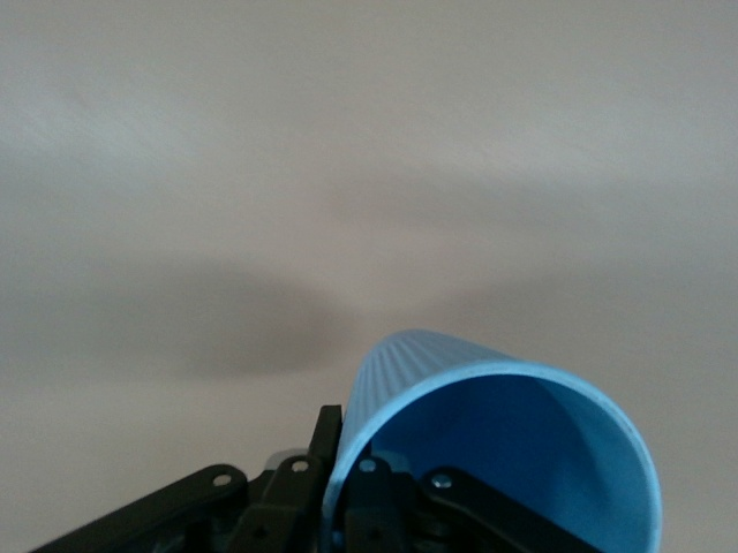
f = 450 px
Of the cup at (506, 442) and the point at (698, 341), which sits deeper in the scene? The point at (698, 341)
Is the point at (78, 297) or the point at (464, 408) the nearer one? The point at (464, 408)
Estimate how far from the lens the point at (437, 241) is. 28.3 centimetres
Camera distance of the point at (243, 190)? 26.1 centimetres
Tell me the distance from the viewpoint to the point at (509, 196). 28.2 centimetres
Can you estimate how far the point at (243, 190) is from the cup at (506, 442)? 19.4 centimetres
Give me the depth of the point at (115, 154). 24.8 centimetres
